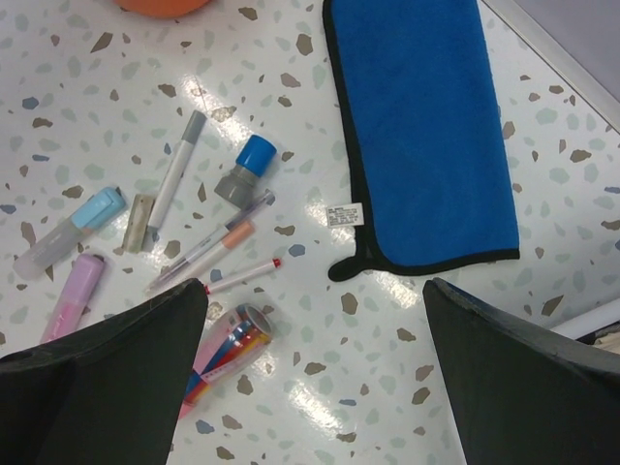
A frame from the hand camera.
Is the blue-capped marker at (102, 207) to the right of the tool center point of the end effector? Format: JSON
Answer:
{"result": false}
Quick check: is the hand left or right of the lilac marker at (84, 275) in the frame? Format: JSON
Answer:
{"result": "right"}
